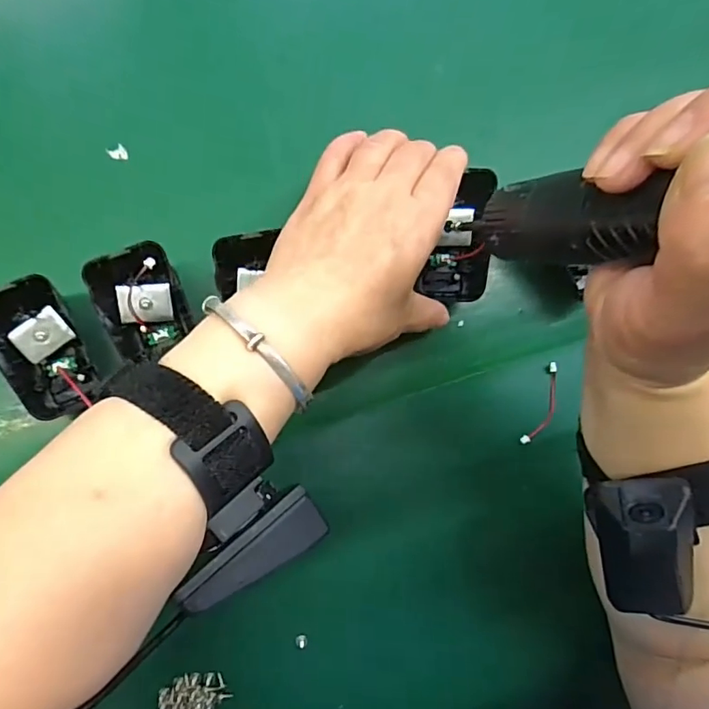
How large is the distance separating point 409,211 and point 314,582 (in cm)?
21.7

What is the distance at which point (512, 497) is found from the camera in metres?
0.304

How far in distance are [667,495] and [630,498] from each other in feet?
0.040

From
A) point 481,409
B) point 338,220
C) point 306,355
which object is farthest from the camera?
point 481,409

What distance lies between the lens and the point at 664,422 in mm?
210

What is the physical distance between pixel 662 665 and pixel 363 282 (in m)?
0.257

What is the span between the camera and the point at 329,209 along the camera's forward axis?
252 millimetres

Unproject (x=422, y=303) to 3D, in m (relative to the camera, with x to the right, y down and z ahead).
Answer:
(0.035, -0.025, 0.286)

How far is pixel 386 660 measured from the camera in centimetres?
29.4

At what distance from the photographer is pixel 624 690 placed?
0.902ft

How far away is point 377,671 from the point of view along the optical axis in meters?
0.294

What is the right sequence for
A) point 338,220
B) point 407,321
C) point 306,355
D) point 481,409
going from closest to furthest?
point 306,355 < point 338,220 < point 407,321 < point 481,409

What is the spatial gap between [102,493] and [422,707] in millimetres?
244

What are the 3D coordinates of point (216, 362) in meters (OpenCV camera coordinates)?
(-0.054, 0.004, 0.200)

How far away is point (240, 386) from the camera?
0.198 meters

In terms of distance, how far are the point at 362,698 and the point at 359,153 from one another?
1.020ft

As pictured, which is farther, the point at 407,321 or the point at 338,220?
the point at 407,321

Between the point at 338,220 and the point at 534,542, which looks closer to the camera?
the point at 338,220

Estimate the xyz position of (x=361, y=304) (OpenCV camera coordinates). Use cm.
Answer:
(0.2, -2.1, 23.5)

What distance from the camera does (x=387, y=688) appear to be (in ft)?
0.955

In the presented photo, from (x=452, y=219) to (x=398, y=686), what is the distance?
10.98 inches

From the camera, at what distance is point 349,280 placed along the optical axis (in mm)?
235

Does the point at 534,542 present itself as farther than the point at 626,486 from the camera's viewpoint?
Yes
